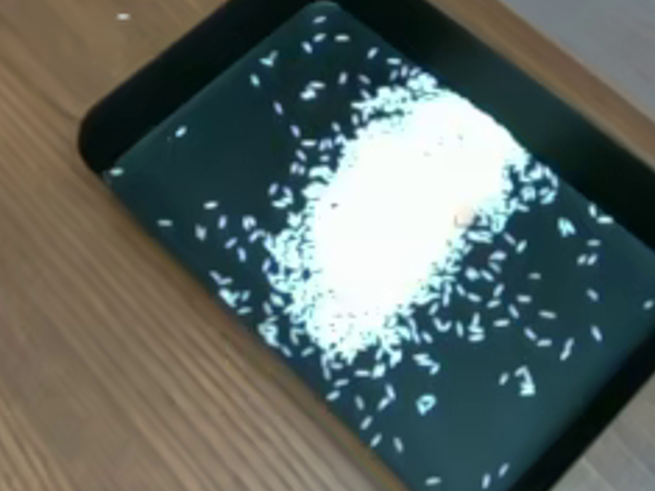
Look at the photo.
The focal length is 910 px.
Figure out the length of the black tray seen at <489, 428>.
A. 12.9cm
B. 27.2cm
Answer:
B. 27.2cm
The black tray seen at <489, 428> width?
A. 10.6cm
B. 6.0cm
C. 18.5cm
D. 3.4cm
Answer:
C. 18.5cm
